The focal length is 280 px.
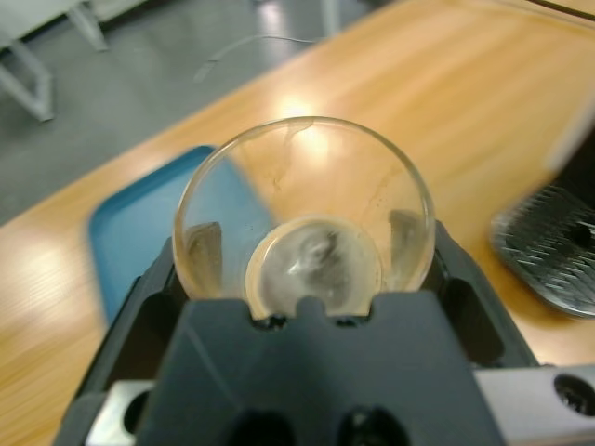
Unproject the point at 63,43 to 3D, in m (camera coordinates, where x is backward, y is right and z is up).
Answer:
(-2.640, -2.395, 1.973)

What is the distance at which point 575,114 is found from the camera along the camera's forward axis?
0.792 ft

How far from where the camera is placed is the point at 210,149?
304mm

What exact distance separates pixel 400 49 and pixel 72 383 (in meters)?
0.471

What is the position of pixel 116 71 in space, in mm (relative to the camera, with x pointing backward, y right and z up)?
(-2107, -1448, 1315)

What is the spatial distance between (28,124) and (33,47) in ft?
5.123

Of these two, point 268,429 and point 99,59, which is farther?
point 99,59

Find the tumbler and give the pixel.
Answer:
(302,201)

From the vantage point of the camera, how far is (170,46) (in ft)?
6.909

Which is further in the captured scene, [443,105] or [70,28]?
[70,28]

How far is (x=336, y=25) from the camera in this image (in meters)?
1.774

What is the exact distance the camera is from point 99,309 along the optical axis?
0.809ft

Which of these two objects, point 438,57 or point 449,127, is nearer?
point 449,127

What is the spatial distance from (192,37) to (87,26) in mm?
1085

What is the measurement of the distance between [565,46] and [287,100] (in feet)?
1.006

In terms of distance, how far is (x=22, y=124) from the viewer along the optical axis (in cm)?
206.9

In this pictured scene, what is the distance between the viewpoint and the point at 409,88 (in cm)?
29.5

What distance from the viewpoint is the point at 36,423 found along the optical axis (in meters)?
0.210
